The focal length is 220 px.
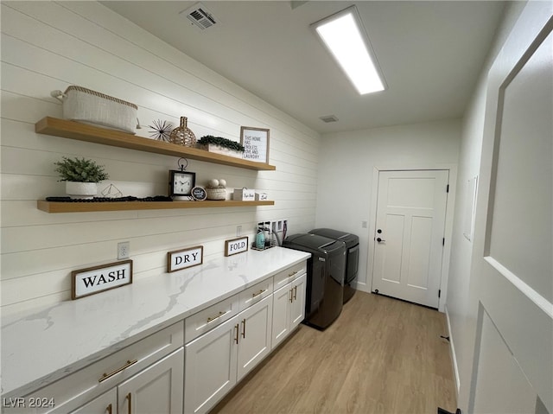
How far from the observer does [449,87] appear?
7.07ft

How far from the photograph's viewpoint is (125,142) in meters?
1.31

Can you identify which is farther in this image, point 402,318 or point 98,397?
point 402,318

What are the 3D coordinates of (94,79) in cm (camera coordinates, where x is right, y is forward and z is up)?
(-111, 136, 78)

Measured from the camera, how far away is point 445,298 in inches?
119

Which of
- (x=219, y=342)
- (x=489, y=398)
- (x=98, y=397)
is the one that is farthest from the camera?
(x=219, y=342)

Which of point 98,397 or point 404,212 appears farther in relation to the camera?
point 404,212

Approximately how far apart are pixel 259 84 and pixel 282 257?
5.83 feet

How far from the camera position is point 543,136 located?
0.42 meters

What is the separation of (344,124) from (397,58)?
5.25 feet

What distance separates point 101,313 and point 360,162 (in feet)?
11.6

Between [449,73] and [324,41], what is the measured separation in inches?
46.9

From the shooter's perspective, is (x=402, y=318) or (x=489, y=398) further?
(x=402, y=318)

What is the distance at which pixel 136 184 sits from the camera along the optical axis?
1.58 metres

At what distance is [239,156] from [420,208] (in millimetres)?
2665

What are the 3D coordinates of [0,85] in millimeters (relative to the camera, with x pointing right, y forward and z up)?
(-1331, 1082, 587)

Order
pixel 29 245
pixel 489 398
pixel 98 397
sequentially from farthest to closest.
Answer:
pixel 29 245
pixel 98 397
pixel 489 398

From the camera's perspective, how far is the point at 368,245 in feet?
11.7

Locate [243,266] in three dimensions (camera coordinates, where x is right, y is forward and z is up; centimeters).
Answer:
(-29, 199, -53)

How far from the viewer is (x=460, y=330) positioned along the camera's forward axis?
187cm

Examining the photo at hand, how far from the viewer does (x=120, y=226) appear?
151 centimetres

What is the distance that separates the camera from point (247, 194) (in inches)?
88.6

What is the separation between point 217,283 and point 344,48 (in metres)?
1.96
